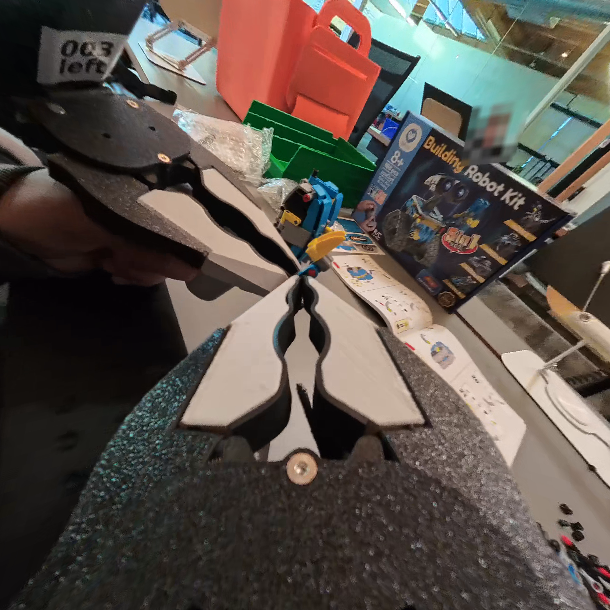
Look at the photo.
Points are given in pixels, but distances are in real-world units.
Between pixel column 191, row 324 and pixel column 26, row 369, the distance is 4.3in.
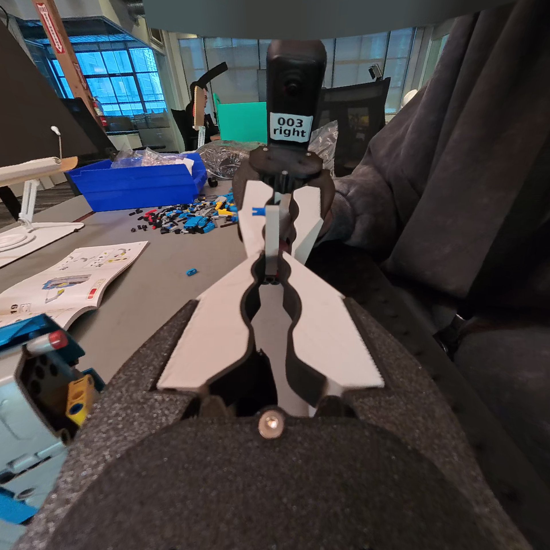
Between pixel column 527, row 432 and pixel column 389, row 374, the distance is 5.6in.
